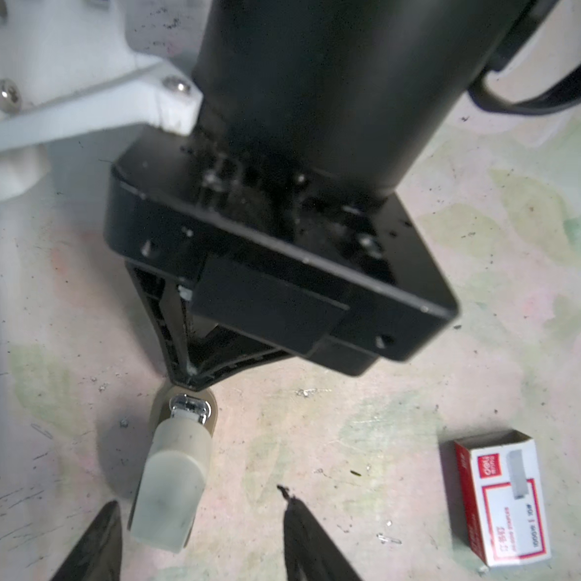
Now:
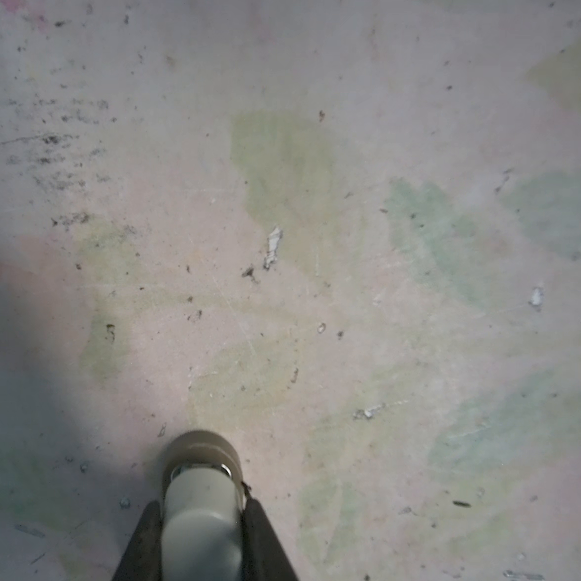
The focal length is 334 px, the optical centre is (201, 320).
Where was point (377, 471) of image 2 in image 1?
[305, 437]
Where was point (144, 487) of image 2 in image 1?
[142, 413]
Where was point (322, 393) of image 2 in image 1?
[279, 372]
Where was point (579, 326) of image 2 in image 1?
[434, 366]
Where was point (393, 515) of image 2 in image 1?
[310, 473]
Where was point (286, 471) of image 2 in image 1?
[244, 423]
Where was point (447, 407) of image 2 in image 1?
[354, 401]
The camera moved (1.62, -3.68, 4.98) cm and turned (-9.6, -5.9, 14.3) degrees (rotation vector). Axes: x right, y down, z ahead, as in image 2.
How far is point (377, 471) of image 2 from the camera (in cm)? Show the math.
Same point in image 1: (305, 437)
Lens distortion: small, but non-square pixels can throw off triangulation
Depth ~ 11.0 cm
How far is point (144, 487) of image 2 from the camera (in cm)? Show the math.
Same point in image 1: (142, 413)
Lens distortion: small, but non-square pixels can throw off triangulation
Depth ~ 11.8 cm
